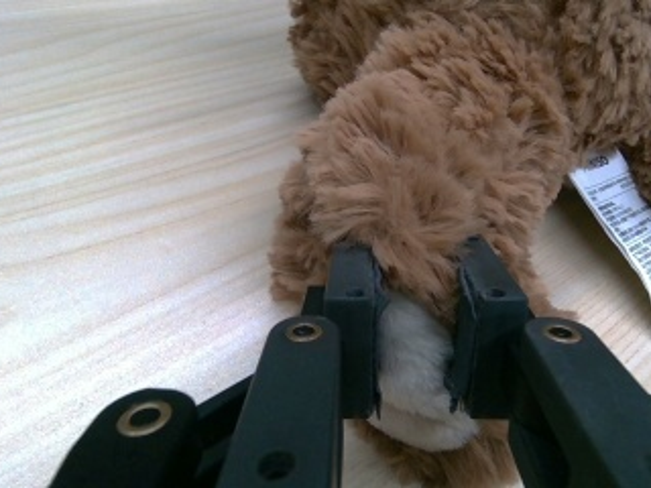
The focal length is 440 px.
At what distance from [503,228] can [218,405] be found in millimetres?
66

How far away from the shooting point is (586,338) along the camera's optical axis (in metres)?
0.06

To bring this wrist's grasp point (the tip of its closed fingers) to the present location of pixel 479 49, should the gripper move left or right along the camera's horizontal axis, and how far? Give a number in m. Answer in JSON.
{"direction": "right", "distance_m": 0.019}

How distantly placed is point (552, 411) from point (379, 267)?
40mm

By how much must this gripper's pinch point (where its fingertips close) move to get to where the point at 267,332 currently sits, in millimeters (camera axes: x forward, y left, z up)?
(10, 36, -17)

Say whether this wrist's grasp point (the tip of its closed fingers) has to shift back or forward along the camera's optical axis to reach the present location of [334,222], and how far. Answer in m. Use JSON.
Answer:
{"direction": "back", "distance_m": 0.022}

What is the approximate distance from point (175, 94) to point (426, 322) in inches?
5.82

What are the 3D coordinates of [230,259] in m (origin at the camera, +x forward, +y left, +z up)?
(0.136, 0.028, -0.005)

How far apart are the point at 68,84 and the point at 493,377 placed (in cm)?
18.7

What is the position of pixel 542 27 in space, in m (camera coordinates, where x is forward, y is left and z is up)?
(0.116, -0.060, 0.060)

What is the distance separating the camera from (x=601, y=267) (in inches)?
5.75

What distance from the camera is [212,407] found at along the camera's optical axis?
0.220ft

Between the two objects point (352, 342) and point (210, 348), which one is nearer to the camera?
point (352, 342)

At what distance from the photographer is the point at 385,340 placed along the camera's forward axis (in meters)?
0.08

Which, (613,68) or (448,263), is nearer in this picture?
(448,263)

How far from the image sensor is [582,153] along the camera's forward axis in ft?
0.44

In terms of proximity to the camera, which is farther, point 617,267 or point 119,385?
point 617,267

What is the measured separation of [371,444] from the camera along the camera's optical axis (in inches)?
3.60

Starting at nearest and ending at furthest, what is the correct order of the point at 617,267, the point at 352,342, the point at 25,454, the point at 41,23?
the point at 352,342 < the point at 25,454 < the point at 617,267 < the point at 41,23

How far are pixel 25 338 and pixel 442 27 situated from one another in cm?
12.7

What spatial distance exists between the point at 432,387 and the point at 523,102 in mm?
75

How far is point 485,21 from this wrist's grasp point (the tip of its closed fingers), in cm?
7.1

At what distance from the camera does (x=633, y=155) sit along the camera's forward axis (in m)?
0.15

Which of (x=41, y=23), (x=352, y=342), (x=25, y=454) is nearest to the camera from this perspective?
(x=352, y=342)

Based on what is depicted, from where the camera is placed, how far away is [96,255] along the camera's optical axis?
5.20 inches

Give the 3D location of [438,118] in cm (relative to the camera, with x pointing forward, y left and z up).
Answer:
(9.3, -2.4, 2.7)

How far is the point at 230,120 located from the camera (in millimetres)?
176
